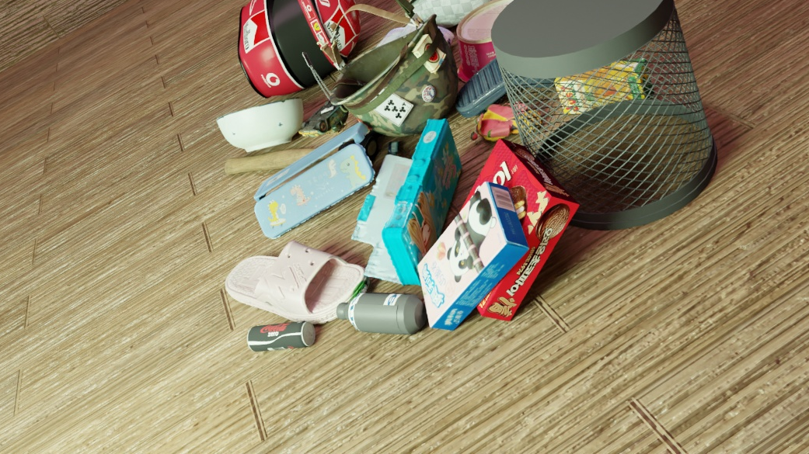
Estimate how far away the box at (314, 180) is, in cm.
105.3
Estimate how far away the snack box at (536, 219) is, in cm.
78.7
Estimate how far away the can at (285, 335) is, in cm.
87.3
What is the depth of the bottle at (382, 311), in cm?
82.4
